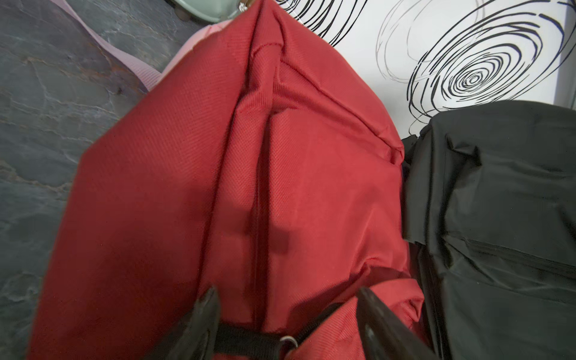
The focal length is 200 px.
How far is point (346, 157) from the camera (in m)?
0.177
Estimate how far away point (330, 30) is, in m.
0.414
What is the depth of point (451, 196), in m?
0.248
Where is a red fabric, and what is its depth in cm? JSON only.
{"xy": [237, 189], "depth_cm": 10.5}
